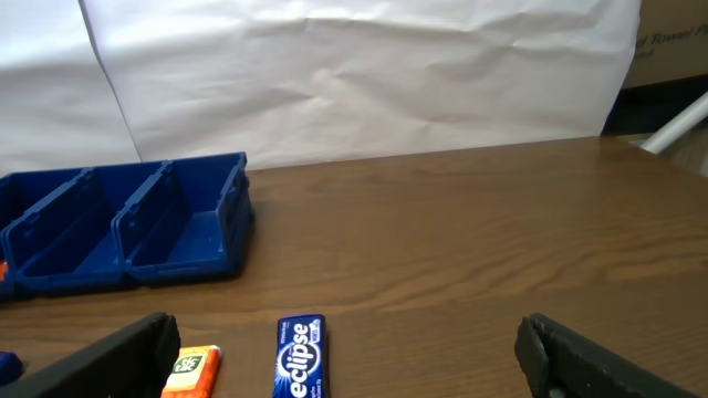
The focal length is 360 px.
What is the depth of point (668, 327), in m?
0.294
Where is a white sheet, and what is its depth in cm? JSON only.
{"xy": [354, 76], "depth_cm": 56.3}
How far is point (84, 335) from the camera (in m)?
0.325
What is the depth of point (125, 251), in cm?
34.6
